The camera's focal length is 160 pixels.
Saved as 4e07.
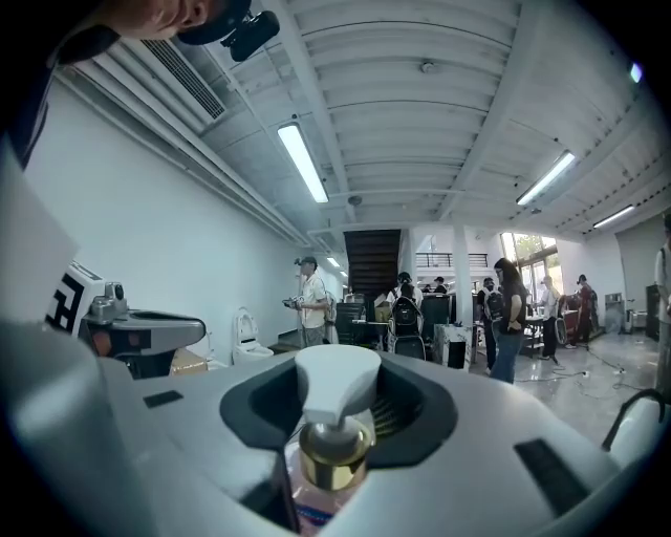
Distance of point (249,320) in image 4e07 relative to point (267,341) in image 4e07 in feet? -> 2.5 ft
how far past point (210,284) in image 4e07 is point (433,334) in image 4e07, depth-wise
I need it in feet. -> 2.6 ft
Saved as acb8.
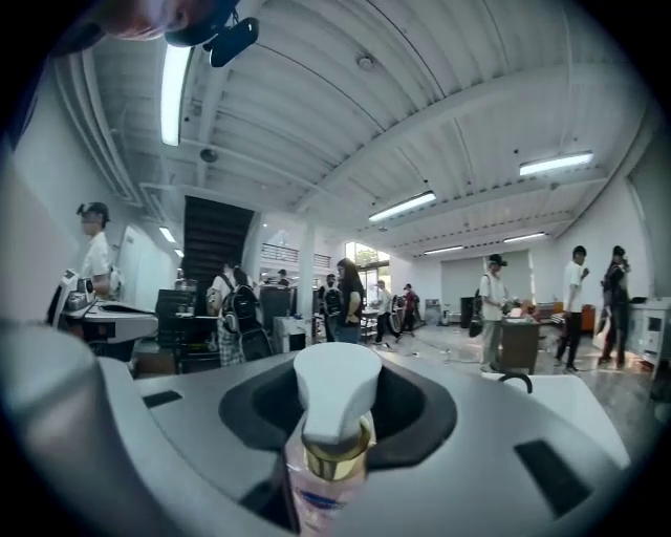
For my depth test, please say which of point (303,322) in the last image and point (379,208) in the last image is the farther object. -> point (379,208) in the last image
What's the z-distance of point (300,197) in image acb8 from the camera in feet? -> 9.0 ft
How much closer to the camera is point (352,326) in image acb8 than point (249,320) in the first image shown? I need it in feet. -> 2.7 ft
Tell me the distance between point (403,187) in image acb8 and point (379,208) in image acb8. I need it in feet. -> 2.5 ft
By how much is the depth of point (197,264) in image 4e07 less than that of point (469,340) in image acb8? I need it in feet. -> 5.3 ft
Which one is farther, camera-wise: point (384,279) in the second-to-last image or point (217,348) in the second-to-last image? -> point (384,279) in the second-to-last image
